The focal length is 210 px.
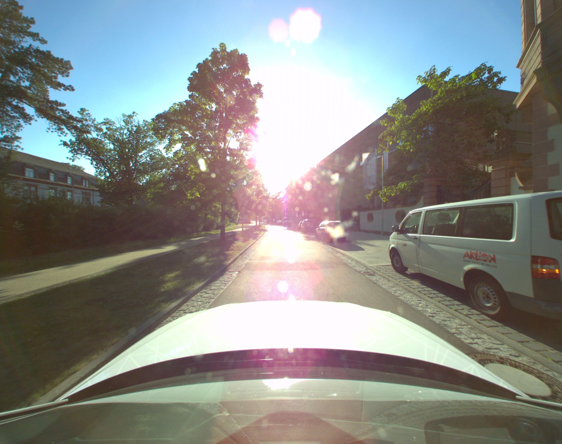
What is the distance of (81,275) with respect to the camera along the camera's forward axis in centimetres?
526

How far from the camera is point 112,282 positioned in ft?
16.0

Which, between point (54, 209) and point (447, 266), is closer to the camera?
point (447, 266)

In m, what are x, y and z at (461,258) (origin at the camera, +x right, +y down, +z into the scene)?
(3.26, 0.70, 3.89)

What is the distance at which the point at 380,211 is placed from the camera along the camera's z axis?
19779 millimetres

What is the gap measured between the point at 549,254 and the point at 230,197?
12209 mm

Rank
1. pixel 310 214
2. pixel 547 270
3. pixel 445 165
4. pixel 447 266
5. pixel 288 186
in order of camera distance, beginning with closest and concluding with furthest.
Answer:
pixel 547 270 → pixel 447 266 → pixel 445 165 → pixel 310 214 → pixel 288 186

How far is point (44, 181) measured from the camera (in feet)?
144

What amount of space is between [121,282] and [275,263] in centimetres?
440

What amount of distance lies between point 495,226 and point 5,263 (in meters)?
11.9

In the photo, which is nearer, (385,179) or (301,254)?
(301,254)

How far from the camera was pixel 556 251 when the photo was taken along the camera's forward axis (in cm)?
272

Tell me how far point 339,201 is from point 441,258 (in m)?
36.9

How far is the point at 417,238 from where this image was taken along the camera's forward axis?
5270 millimetres

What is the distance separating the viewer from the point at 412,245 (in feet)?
18.0

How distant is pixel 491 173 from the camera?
924 centimetres

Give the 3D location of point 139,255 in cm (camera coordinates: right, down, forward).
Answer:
(-570, 133, 827)

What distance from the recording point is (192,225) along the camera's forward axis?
774 inches

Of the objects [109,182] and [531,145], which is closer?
[531,145]

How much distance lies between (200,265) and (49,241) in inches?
222

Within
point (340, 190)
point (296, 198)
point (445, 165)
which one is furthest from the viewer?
point (296, 198)

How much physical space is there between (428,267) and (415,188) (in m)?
11.7

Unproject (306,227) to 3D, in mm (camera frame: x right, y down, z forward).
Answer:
(2572, 836, 25737)
